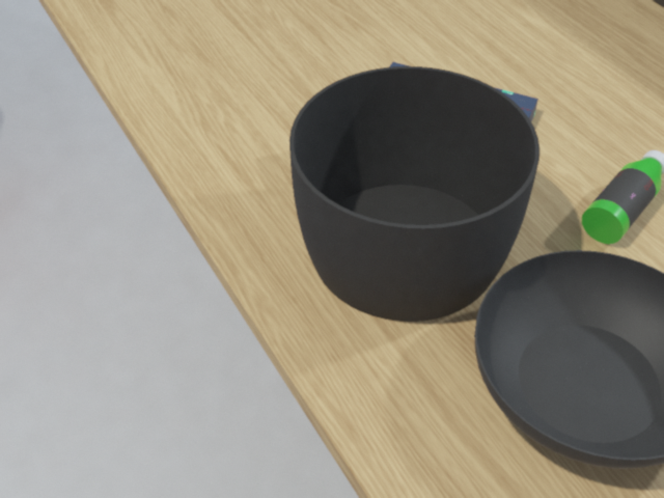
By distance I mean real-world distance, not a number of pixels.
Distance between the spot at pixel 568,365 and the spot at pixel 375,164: 324 millimeters
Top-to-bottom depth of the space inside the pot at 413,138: 156 millimeters
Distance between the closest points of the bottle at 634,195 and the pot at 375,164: 86 millimeters
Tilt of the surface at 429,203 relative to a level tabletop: 0 degrees
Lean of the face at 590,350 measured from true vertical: 90 degrees
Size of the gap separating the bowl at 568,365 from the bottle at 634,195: 72 millimeters
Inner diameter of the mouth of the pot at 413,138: 237 millimeters
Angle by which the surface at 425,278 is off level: 86 degrees
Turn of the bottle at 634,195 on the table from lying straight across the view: 50 degrees
